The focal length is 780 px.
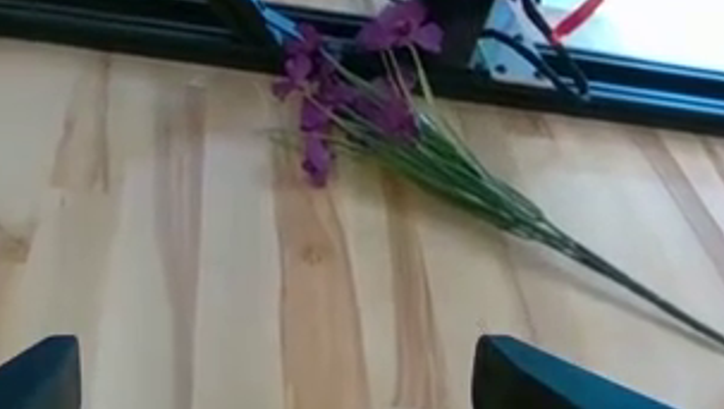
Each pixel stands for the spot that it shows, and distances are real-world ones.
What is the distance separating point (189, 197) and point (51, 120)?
106mm

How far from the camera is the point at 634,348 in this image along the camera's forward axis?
0.457 meters

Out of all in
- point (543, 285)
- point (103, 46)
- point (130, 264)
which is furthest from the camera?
point (103, 46)

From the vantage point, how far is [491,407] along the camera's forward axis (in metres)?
0.106

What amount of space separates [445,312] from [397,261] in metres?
0.041

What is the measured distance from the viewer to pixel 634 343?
1.509 feet

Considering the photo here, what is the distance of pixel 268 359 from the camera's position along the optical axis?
14.87 inches

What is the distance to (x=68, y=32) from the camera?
527 millimetres

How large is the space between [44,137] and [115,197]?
6.7cm

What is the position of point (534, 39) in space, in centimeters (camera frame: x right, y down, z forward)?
(12.7, -12.5, 63.5)

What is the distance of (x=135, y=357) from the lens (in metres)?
0.355

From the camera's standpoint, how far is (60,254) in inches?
15.29

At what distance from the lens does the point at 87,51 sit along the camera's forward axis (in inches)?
20.90

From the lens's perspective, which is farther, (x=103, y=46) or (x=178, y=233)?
(x=103, y=46)

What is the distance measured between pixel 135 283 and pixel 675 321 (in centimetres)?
31.1

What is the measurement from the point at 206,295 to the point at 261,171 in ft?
0.365

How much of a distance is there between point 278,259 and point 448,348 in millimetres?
102

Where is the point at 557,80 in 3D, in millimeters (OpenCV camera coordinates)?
(141, -92, 620)

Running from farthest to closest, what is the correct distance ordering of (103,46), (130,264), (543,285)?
(103,46) > (543,285) > (130,264)

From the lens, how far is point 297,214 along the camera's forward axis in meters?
0.464

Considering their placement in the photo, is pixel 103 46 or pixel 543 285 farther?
pixel 103 46

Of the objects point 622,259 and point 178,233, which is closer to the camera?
point 178,233

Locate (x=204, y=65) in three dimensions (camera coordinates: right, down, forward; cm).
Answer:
(-11.5, -10.0, 55.6)
